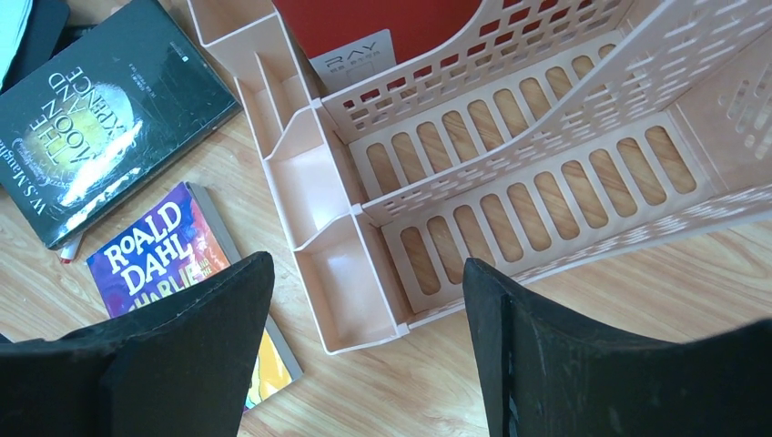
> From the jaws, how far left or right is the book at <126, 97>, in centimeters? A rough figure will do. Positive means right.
-23
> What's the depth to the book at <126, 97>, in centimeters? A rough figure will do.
36
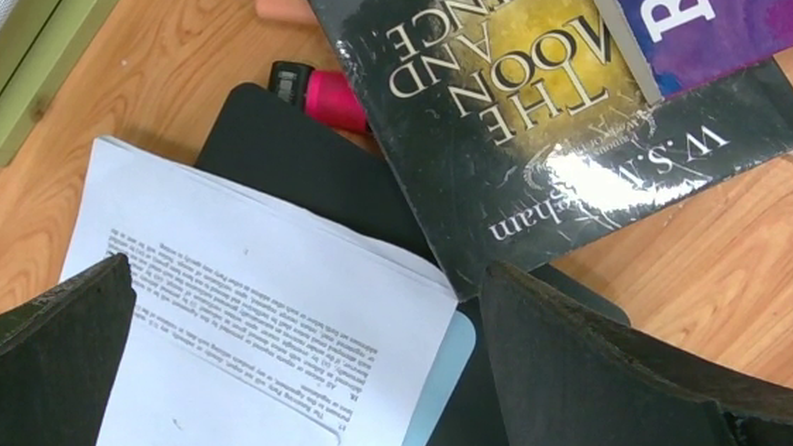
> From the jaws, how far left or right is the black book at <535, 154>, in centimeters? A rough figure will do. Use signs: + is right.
+9
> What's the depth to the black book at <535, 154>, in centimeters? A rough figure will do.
25
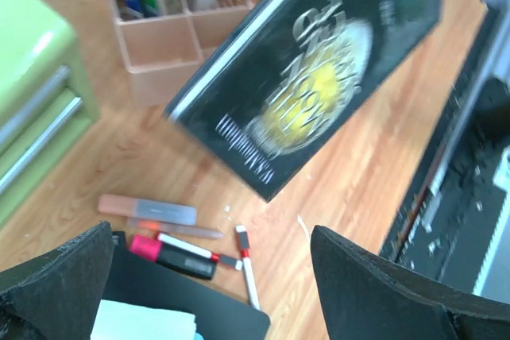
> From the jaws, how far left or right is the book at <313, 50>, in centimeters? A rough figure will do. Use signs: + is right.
+6
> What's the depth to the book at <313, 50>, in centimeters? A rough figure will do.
22
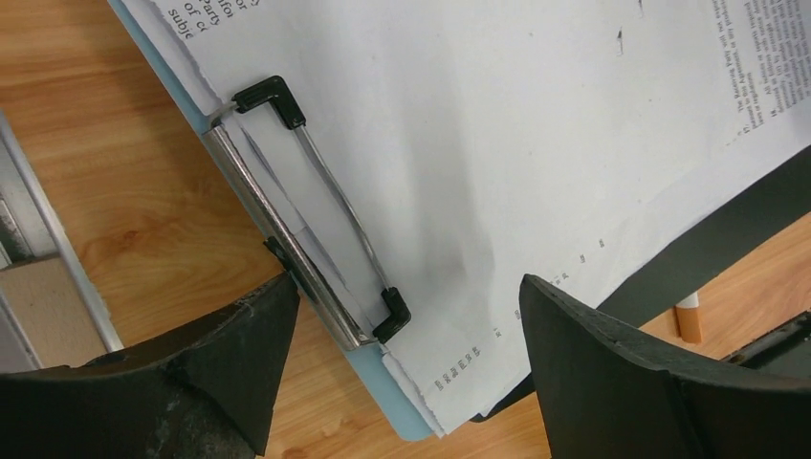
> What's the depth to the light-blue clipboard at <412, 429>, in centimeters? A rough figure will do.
18
